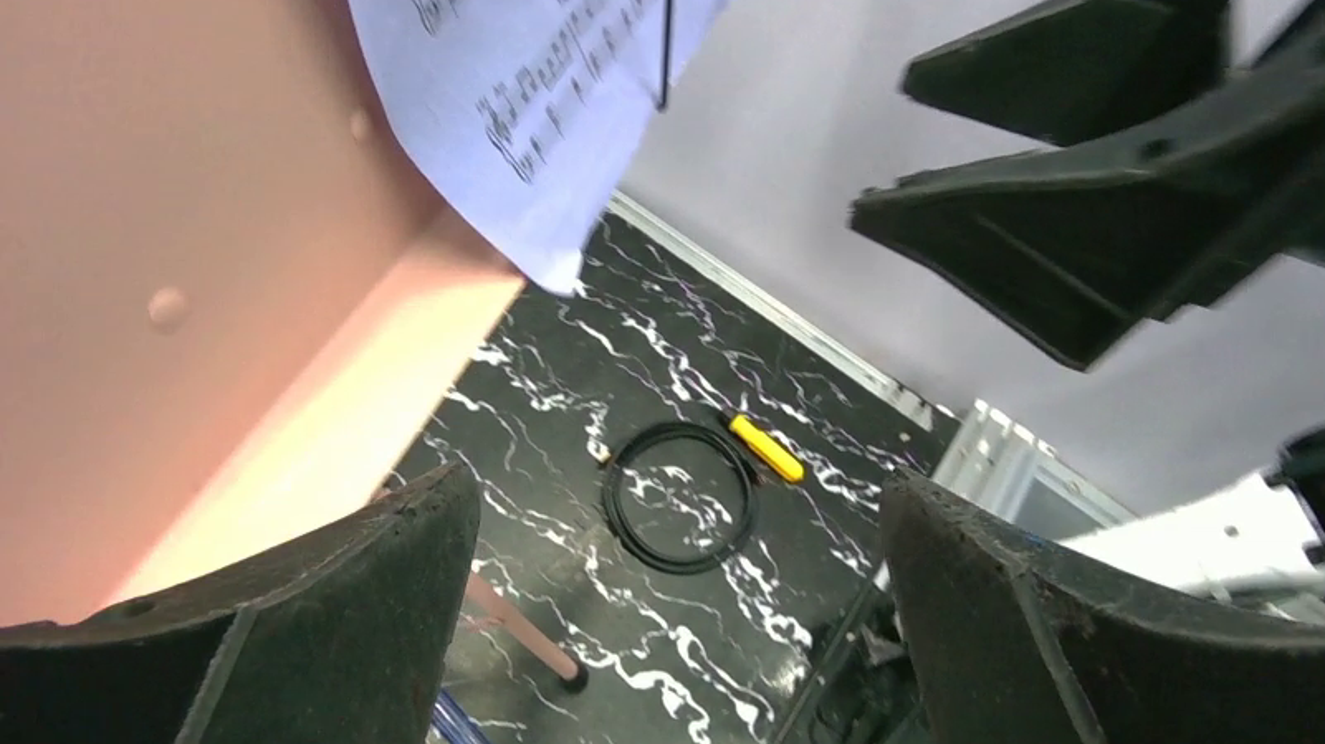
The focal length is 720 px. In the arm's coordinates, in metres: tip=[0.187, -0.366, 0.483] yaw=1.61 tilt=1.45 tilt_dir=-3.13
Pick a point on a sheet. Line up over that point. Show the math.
Sheet: pixel (513, 70)
Spot straight below the gripper: (544, 740)
Error right in the image ≈ -0.050 m
Error up in the image ≈ 0.123 m
Image right, in the arm's axes = (cos(yaw), sin(yaw)) = (cos(1.61), sin(1.61)) = (-0.039, 0.999)
Image up, in the arm's axes = (-sin(yaw), cos(yaw)) = (-0.999, -0.039)
Move = error right × image right + error up × image up = -0.050 × (-0.039, 0.999) + 0.123 × (-0.999, -0.039) = (-0.121, -0.055) m
Goal = tip + move = (0.187, -0.366) + (-0.121, -0.055) = (0.066, -0.421) m
Length of the move = √((-0.121)² + (-0.055)²) = 0.133 m
Lined up already (within 0.02 m)? 0.133 ≥ 0.02, so no
